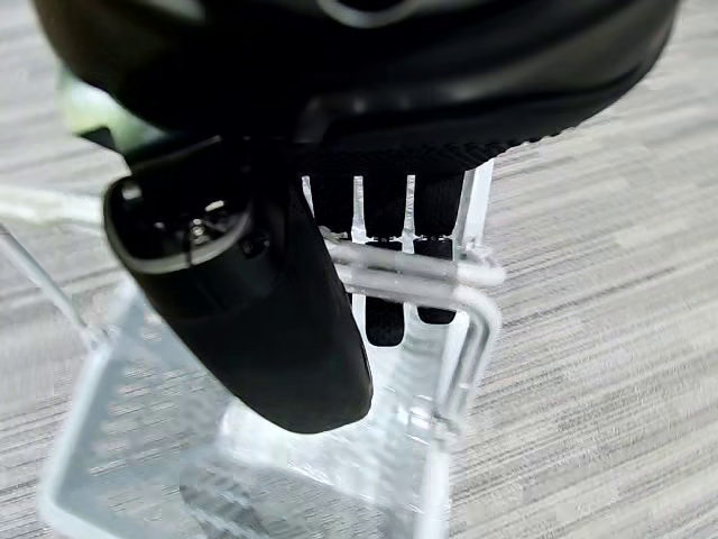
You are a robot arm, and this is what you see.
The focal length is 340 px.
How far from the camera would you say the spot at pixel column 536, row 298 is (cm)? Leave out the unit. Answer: 59.1
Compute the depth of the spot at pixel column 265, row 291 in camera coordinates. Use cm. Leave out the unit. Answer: 6.2
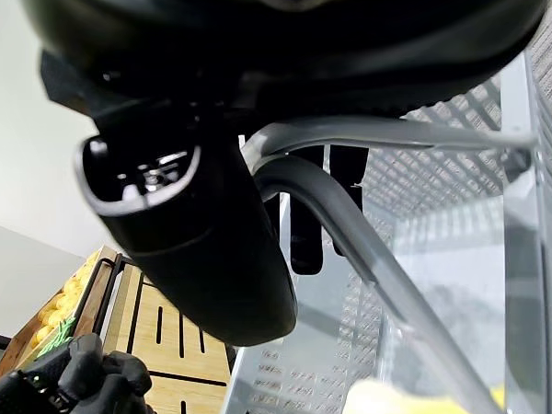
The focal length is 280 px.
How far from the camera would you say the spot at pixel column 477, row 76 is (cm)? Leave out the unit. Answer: 5.8
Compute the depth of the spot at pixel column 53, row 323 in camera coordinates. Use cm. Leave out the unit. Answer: 88.4
